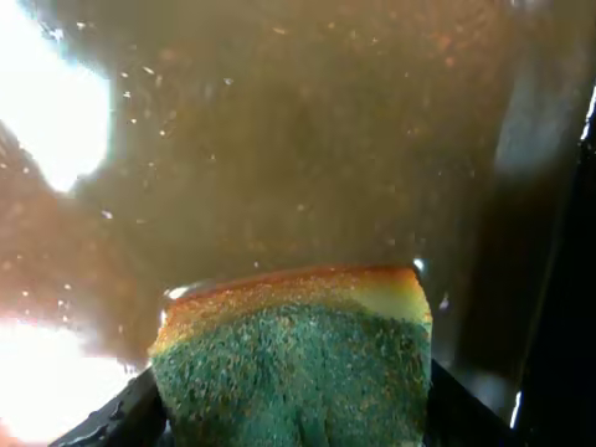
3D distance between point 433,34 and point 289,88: 35 mm
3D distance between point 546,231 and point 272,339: 75 mm
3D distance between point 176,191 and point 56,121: 29 mm
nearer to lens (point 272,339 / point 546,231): point 272,339
